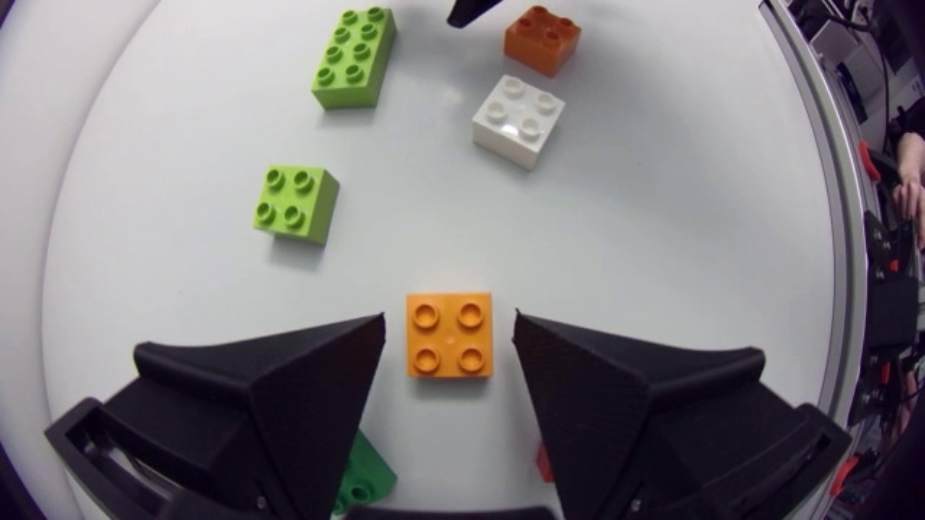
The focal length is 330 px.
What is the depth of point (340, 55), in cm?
14.7
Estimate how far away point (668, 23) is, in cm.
16.4
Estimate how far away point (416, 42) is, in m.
0.169
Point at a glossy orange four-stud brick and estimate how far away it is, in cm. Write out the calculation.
Pixel: (448, 335)
Endpoints: (406, 335), (492, 335)
Size in pixels = 492 - 406 = 86 px
Actual size: about 3.1 cm
Depth = focal length * actual size / size in pixels = 330 * 3.1 / 86 = 11.9 cm
